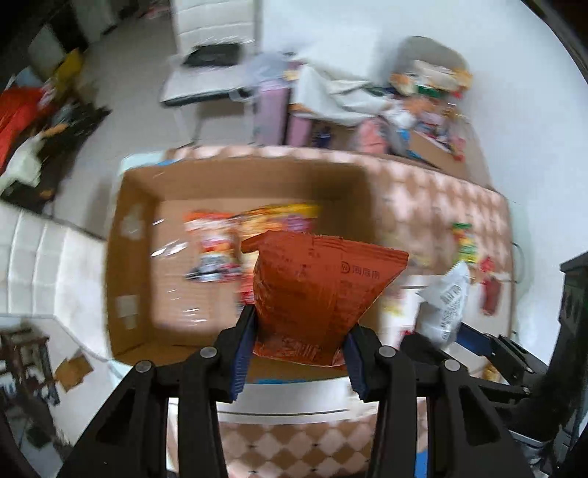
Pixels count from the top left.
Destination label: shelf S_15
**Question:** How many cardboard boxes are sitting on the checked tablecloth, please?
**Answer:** There is one cardboard box on the tablecloth.

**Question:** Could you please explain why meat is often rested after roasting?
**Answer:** Resting lets the juices settle back through the meat, so it stays moist when it is sliced.

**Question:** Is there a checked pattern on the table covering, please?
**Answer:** Yes, there is

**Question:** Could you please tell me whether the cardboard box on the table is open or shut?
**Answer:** It's open

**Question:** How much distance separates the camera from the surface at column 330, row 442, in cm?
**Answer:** 29.8 cm

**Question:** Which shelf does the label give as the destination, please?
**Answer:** Shelf S_15

